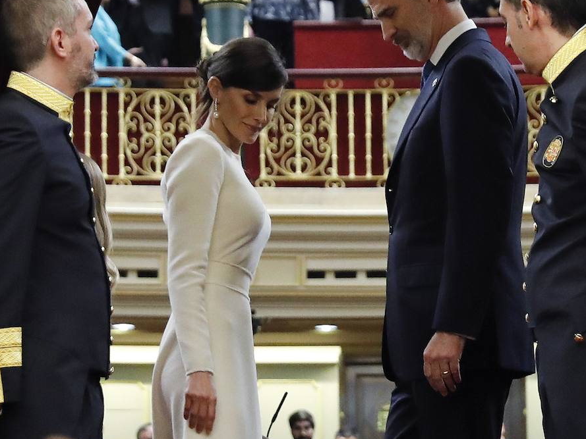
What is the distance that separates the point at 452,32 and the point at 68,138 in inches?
35.6

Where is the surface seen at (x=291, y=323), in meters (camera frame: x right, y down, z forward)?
(-0.01, 0.79, 20.43)

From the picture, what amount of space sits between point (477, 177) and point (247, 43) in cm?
77

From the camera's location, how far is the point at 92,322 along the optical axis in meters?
5.55

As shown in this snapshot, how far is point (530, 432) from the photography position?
2351cm

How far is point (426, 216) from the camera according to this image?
575 cm

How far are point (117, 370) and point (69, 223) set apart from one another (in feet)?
61.0

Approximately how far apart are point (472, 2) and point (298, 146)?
175 inches

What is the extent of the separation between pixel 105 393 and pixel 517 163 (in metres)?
18.0

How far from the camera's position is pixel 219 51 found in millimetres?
6250

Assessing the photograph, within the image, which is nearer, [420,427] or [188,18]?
[420,427]

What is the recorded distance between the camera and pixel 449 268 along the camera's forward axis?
5.53 metres

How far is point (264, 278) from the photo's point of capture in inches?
756

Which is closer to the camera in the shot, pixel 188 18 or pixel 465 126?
pixel 465 126

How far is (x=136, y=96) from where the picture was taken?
61.0 ft

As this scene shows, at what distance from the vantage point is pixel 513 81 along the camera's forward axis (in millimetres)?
5950

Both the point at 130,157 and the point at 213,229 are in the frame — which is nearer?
the point at 213,229

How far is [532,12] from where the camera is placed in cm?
552

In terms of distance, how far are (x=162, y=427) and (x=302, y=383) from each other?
717 inches

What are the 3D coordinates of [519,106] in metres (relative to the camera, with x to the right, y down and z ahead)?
(0.50, -0.25, 6.01)

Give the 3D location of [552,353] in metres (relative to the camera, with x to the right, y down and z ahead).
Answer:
(0.50, 0.26, 5.25)
